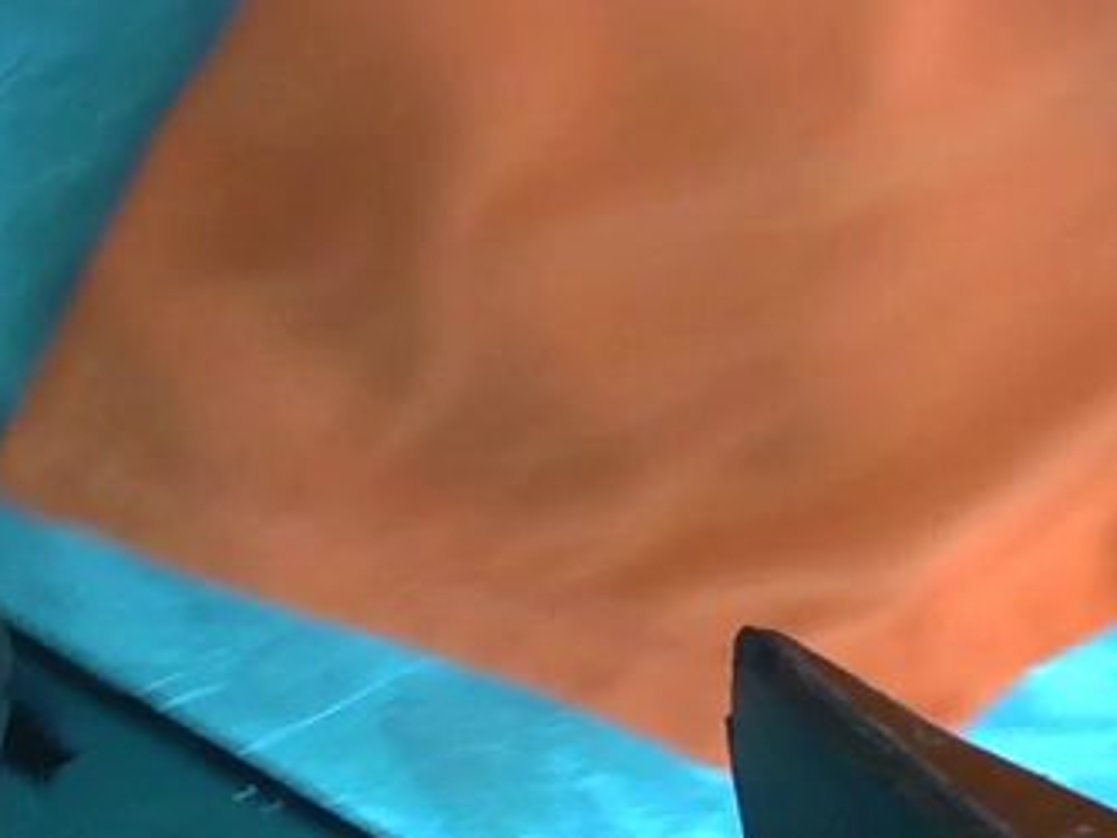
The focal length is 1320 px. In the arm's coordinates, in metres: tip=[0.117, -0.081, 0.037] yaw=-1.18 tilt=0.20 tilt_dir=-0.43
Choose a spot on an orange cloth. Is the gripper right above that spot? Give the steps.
Orange cloth: at (849, 166)
Where the gripper would land: (336, 458)
Gap right in the picture ≈ 0.059 m
Gap up in the picture ≈ 0.042 m
Picture right, in the arm's axes = (cos(yaw), sin(yaw)) = (cos(-1.18), sin(-1.18)) = (0.381, -0.925)
Picture up, in the arm's axes = (-sin(yaw), cos(yaw)) = (0.925, 0.381)
Move = gap right × picture right + gap up × picture up = 0.059 × (0.381, -0.925) + 0.042 × (0.925, 0.381) = (0.061, -0.039) m
Target = tip + move = (0.117, -0.081) + (0.061, -0.039) = (0.178, -0.120) m
Distance to move = √(0.061² + (-0.039)²) = 0.072 m
Lined up (within 0.02 m)? 0.072 ≥ 0.02, so no
